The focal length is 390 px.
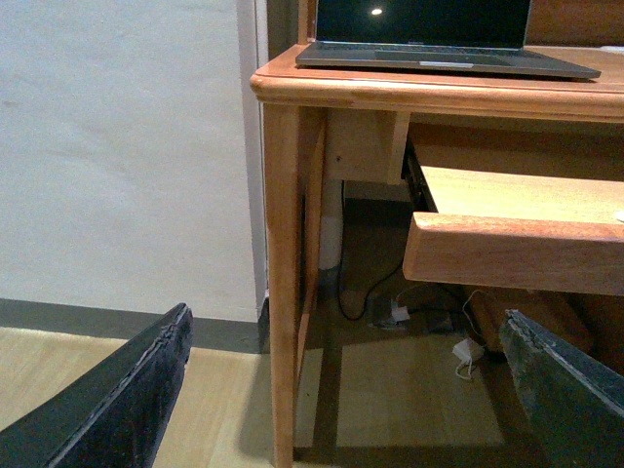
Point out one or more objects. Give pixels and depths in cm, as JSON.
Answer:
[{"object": "honey-coloured wooden desk", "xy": [284, 244], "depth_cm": 47.6}, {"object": "pale wall", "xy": [117, 146], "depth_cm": 72.3}, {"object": "pull-out shelf", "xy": [517, 244], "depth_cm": 25.1}]

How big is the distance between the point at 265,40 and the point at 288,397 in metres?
0.605

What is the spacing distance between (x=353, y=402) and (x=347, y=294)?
0.372 meters

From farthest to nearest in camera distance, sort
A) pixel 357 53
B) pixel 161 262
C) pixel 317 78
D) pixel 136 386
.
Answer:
1. pixel 161 262
2. pixel 357 53
3. pixel 317 78
4. pixel 136 386

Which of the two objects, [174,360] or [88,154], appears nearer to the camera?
[174,360]

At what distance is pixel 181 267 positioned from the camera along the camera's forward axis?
86.3cm

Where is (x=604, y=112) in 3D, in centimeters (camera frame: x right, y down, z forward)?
(25.9, -11.3, 34.2)

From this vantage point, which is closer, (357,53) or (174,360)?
(174,360)

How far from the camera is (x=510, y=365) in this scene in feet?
0.315

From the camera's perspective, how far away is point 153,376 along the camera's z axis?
0.080m

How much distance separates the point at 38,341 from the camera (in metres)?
0.985

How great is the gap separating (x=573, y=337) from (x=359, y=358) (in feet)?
1.729

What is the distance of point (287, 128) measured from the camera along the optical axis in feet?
1.283

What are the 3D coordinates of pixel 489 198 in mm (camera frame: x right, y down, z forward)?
(148, -34, 322)

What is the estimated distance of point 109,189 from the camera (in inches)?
30.35

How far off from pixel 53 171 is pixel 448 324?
1028 millimetres

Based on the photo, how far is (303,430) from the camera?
824 millimetres

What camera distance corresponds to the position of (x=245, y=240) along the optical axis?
816 mm
